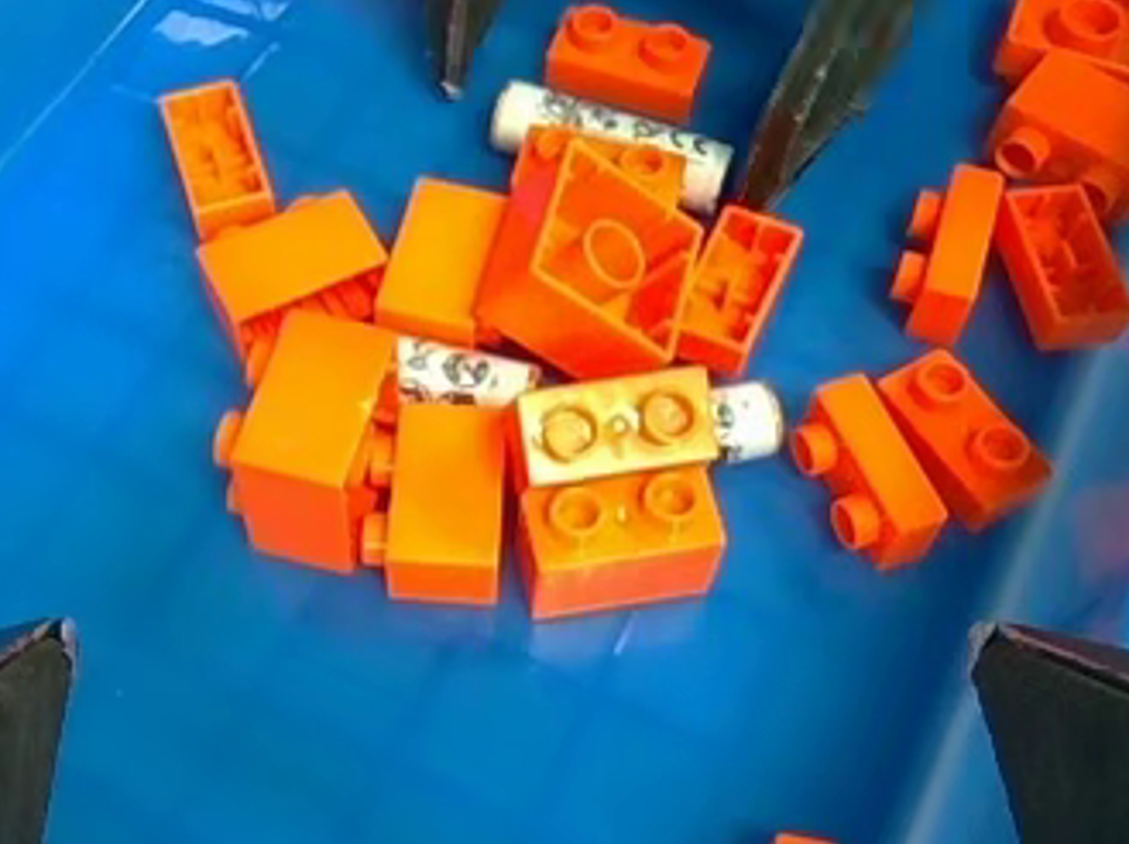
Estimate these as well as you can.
Guess how far the orange block at pixel (979, 458) is from the lens. (in meters) Looking through the camera, the orange block at pixel (979, 458) is about 0.222 m away.
How long is the orange block at pixel (979, 458) in reality, in meters? The real-world length of the orange block at pixel (979, 458) comes to approximately 0.031 m.
